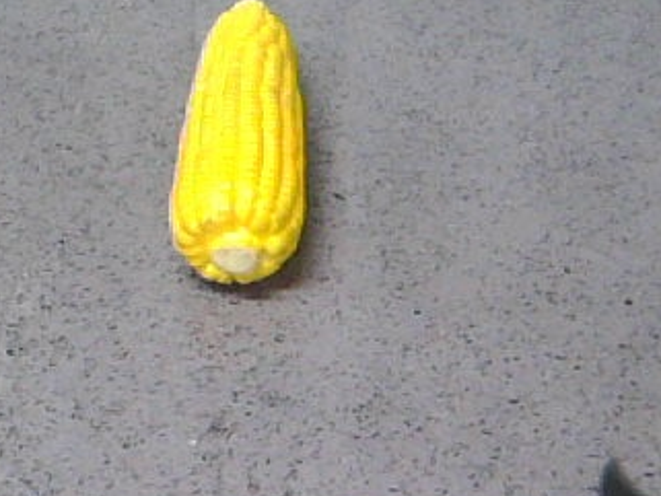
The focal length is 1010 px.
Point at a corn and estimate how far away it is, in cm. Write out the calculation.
Location: (244, 140)
Edge pixels: (180, 142), (307, 142)
Span in pixels = 307 - 180 = 127 px
True span ≈ 5.1 cm
Depth = focal length · true span / span in pixels = 1010 · 5.1 / 127 = 40.6 cm
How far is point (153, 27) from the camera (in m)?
0.532
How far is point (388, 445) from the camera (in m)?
0.345
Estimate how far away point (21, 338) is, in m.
0.374
